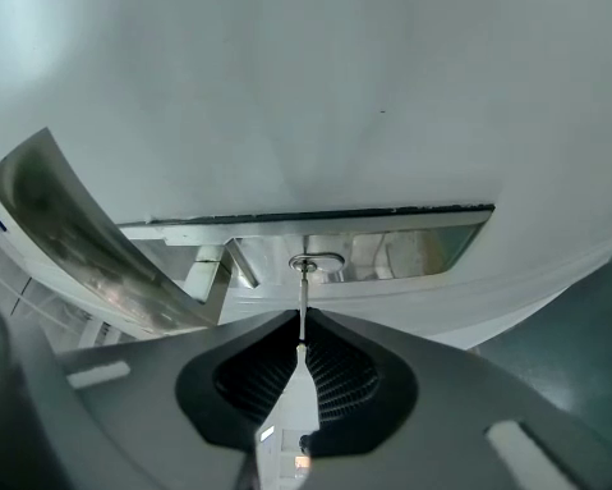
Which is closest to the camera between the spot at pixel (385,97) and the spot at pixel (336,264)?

spot at pixel (385,97)

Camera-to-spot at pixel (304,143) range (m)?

0.086

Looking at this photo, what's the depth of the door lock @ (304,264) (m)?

0.153

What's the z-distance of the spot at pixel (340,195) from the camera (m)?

0.109

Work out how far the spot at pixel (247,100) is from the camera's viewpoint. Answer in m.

0.070

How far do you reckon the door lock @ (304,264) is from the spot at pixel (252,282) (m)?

0.053

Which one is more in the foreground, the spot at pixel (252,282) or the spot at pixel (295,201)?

spot at pixel (295,201)

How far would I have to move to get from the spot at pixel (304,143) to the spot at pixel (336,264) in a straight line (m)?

0.099

